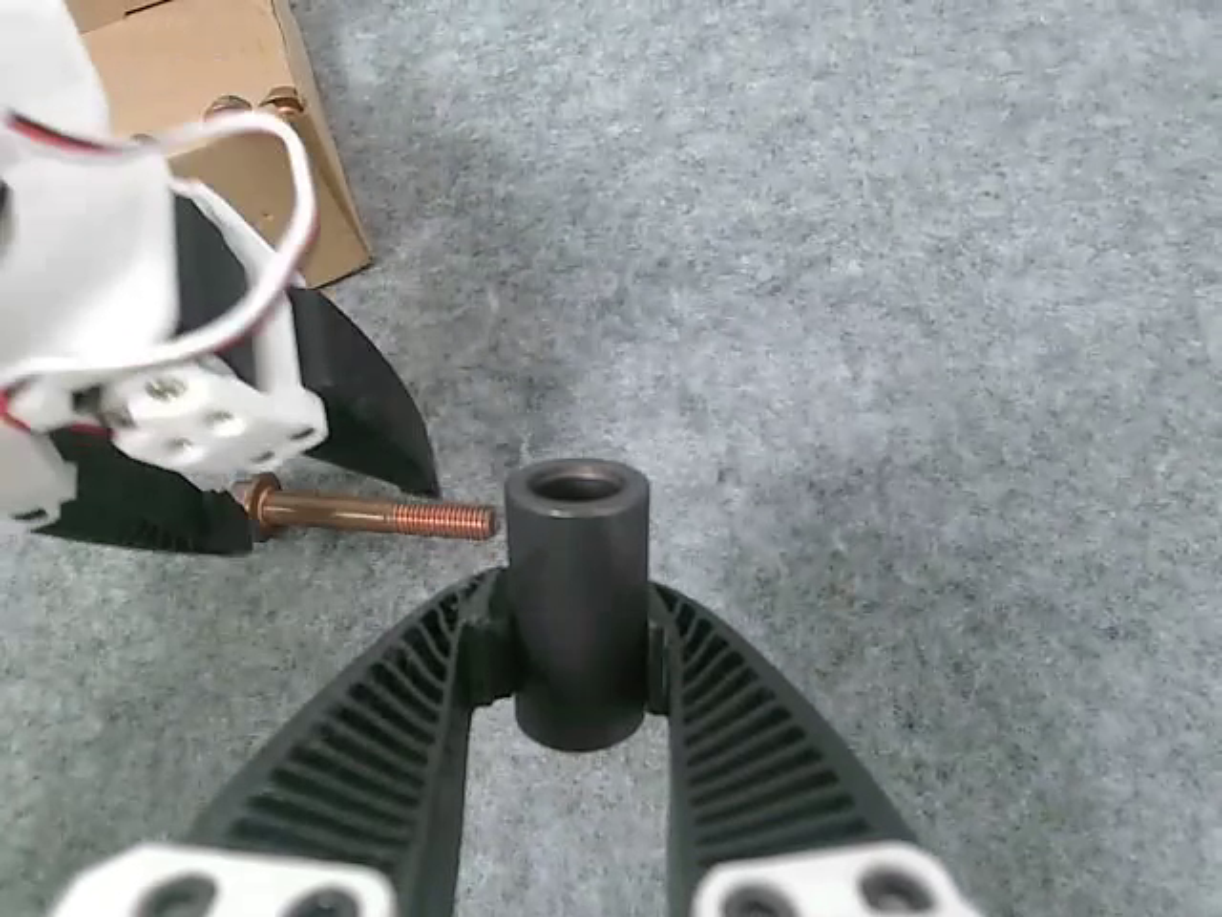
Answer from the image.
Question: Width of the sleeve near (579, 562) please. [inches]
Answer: roughly 0.8 in

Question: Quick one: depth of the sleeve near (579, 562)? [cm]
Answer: It's 11.6 cm away.

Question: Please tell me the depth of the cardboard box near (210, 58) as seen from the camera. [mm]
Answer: Depth: 351 mm.

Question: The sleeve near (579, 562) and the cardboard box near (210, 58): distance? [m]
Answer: Just about 0.337 m.

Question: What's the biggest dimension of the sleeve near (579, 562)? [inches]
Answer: Somewhere around 1.7 in.

